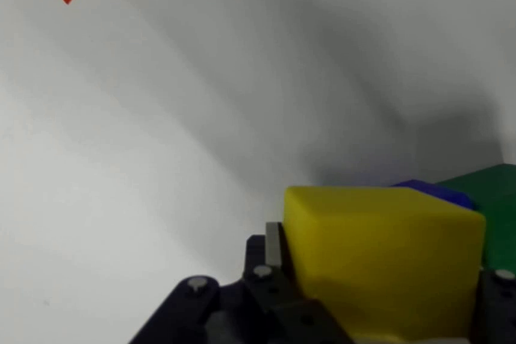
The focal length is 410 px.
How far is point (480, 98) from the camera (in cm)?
21.8
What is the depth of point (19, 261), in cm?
20.1
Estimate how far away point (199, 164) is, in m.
0.20
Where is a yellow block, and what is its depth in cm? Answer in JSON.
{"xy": [385, 243], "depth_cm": 11.6}
